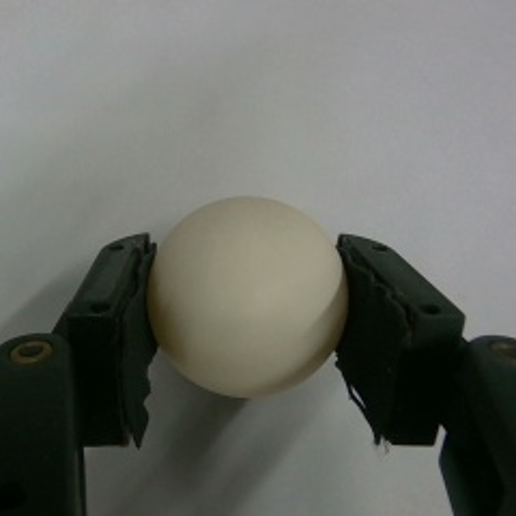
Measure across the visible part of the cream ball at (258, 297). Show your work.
Actual size ≈ 3.3 cm
Edges: (149, 297), (345, 297)
Apparent size = 345 − 149 = 196 px
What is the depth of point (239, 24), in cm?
15.2
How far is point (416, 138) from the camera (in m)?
0.144
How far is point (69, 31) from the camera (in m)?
0.146
